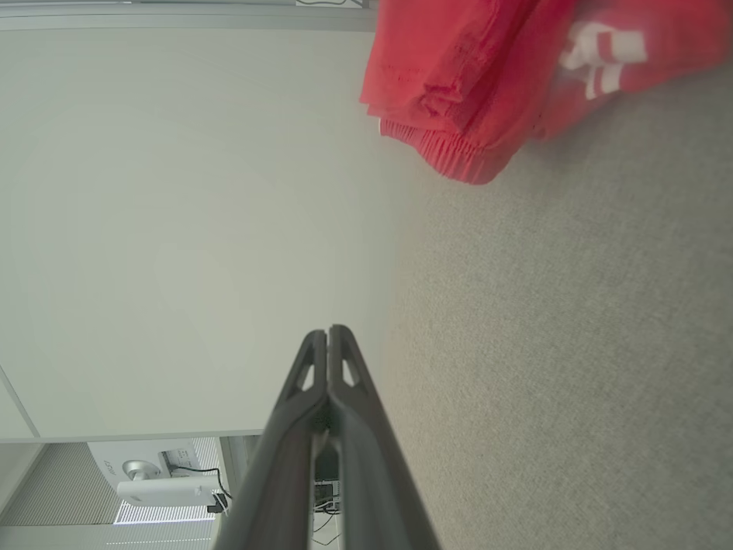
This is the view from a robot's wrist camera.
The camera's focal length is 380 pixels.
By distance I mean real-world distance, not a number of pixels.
**How distant is the spot at pixel (x=509, y=168) from the spot at pixel (x=472, y=111)?**
81 mm

**Can you tell how far the spot at pixel (x=472, y=111) is from the camera?**
164 mm

**Estimate the camera's range to the spot at pixel (x=595, y=167).**
178 mm

**How far does the spot at pixel (x=509, y=168) lie from the point of view of this shot?**
234 mm

**Looking at this photo, what's the depth of the spot at pixel (x=490, y=507)?**
266 mm

**what is distance of the spot at pixel (x=471, y=327) to the camera**
278 mm

**Estimate depth: the spot at pixel (x=567, y=307).**
192 mm

